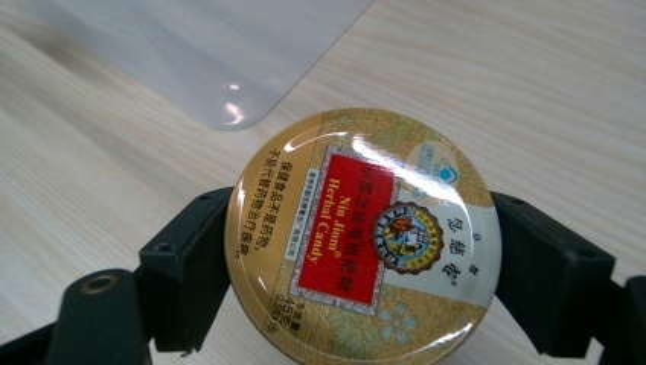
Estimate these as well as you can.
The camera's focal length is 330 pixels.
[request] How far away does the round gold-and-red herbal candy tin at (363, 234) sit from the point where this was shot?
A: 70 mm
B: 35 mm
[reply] A: 70 mm
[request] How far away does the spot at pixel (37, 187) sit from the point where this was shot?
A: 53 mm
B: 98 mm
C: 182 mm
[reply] C: 182 mm
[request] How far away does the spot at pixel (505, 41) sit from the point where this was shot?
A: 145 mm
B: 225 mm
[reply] B: 225 mm
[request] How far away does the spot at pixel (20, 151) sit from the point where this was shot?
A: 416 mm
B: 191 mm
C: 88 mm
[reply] B: 191 mm
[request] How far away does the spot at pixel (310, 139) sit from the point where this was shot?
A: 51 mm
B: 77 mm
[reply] B: 77 mm
